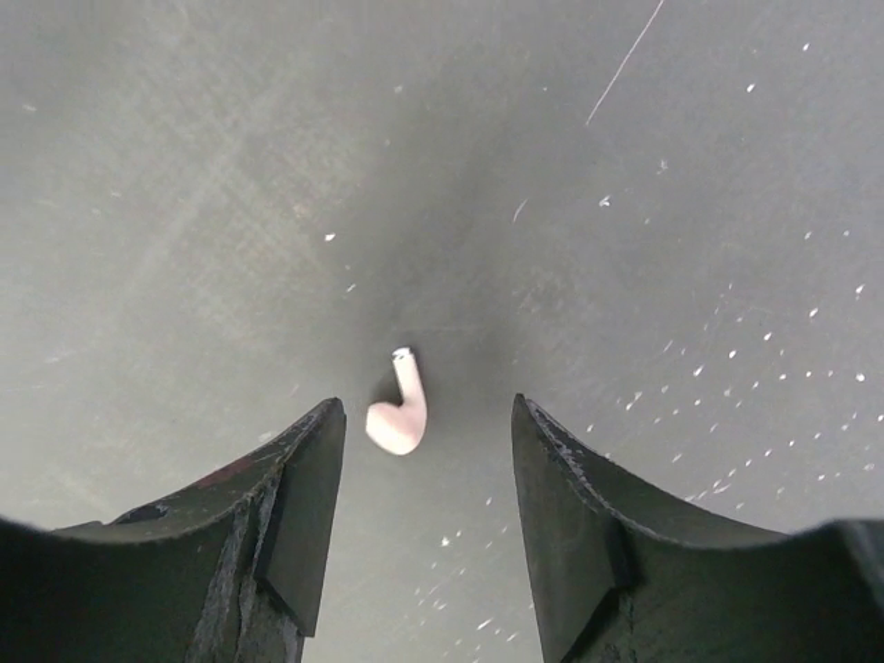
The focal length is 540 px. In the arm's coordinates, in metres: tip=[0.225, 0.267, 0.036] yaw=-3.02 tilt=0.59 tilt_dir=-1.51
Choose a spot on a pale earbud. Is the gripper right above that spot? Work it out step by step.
Pale earbud: pixel (394, 427)
Going straight down, the gripper lands at: (426, 384)
Offset right in the image ≈ -0.010 m
Offset up in the image ≈ -0.012 m
Image right, in the arm's axes = (cos(yaw), sin(yaw)) = (cos(-3.02), sin(-3.02)) = (-0.993, -0.121)
Image up, in the arm's axes = (-sin(yaw), cos(yaw)) = (0.121, -0.993)
Move = offset right × image right + offset up × image up = -0.010 × (-0.993, -0.121) + (-0.012) × (0.121, -0.993) = (0.008, 0.013) m
Goal = tip + move = (0.225, 0.267) + (0.008, 0.013) = (0.233, 0.280) m
Length of the move = √(0.008² + 0.013²) = 0.015 m
Lined up (within 0.02 m)? 0.015 < 0.02, so yes
